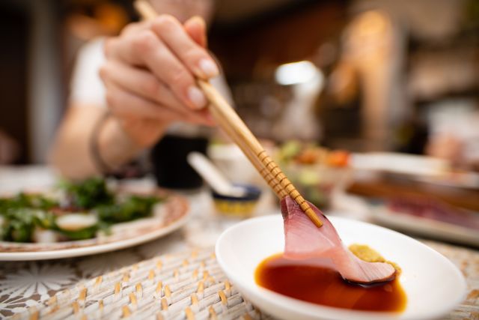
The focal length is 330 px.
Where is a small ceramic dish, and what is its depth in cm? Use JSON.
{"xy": [237, 201], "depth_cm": 30.1}
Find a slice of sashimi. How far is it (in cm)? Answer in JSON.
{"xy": [326, 246], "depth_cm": 16.0}
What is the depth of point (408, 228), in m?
0.282
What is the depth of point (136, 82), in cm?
28.2
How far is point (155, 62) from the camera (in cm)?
26.1
